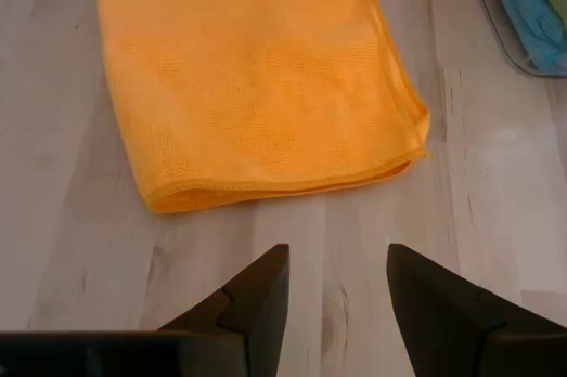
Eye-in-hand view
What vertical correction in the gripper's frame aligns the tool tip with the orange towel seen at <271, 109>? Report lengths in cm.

up by 2.9 centimeters

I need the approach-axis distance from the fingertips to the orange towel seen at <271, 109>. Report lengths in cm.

about 13.2 centimeters

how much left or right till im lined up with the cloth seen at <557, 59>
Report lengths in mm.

right by 199 millimeters

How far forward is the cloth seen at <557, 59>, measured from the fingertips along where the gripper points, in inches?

about 8.8 inches

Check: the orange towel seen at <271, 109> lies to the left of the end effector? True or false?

true

